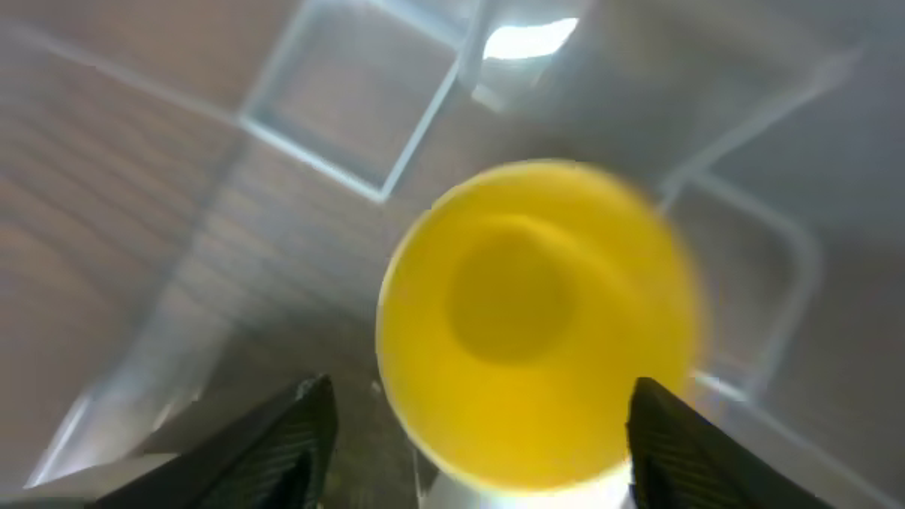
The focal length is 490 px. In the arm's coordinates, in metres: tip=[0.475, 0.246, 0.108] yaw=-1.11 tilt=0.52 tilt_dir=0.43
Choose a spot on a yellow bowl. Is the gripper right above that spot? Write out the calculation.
Yellow bowl: at (501, 343)
Going straight down, the gripper lands at: (471, 349)
Error right in the picture ≈ 0.012 m
Error up in the picture ≈ 0.002 m
Picture right, in the arm's axes = (cos(yaw), sin(yaw)) = (cos(-1.11), sin(-1.11)) = (0.445, -0.896)
Picture up, in the arm's axes = (-sin(yaw), cos(yaw)) = (0.896, 0.445)
Move = error right * picture right + error up * picture up = 0.012 * (0.445, -0.896) + 0.002 * (0.896, 0.445) = (0.007, -0.010) m
Goal = tip + move = (0.475, 0.246) + (0.007, -0.010) = (0.482, 0.236) m
Distance to move = sqrt(0.007^2 + (-0.010)^2) = 0.012 m
Lined up (within 0.02 m)? 0.012 < 0.02, so yes
